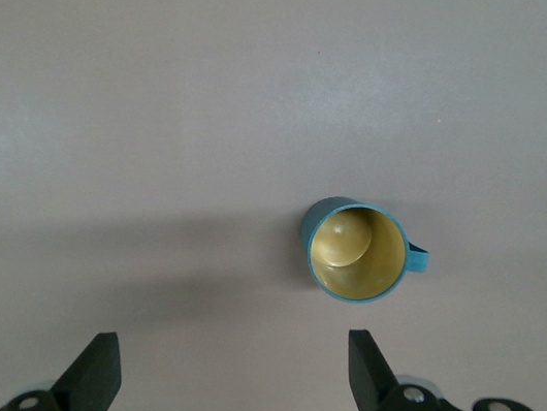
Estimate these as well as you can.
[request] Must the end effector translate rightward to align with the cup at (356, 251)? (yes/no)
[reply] Yes.
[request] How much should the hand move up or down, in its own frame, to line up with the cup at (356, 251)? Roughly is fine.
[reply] The up/down offset of the cup at (356, 251) from the tool axis, in the tool frame, is 0.03 m down.
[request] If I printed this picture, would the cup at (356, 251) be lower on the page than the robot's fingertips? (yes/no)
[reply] No.
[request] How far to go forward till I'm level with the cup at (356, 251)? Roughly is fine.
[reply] The forward offset of the cup at (356, 251) from the gripper's fingertips along the approach axis is 0.24 m.
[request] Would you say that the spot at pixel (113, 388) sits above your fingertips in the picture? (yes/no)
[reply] No.
